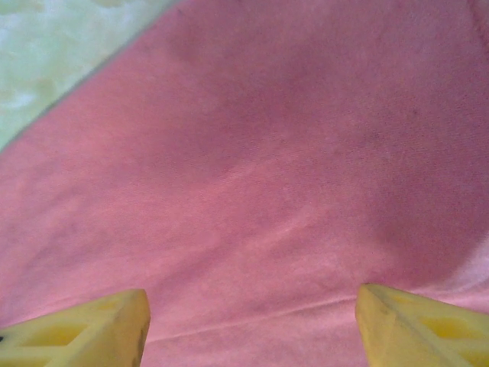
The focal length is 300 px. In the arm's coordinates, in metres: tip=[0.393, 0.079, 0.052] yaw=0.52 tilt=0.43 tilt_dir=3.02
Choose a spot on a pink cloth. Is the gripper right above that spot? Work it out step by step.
Pink cloth: at (273, 156)
Where the gripper would land: (281, 253)
Error right in the picture ~ -0.003 m
Error up in the picture ~ 0.041 m
Picture right, in the arm's axes = (cos(yaw), sin(yaw)) = (cos(0.52), sin(0.52)) = (0.868, 0.497)
Picture up, in the arm's axes = (-sin(yaw), cos(yaw)) = (-0.497, 0.868)
Move = error right * picture right + error up * picture up = -0.003 * (0.868, 0.497) + 0.041 * (-0.497, 0.868) = (-0.023, 0.034) m
Goal = tip + move = (0.393, 0.079) + (-0.023, 0.034) = (0.370, 0.113) m
Distance to move = sqrt((-0.023)**2 + 0.034**2) = 0.041 m
Lined up (within 0.02 m)? 0.041 >= 0.02, so no
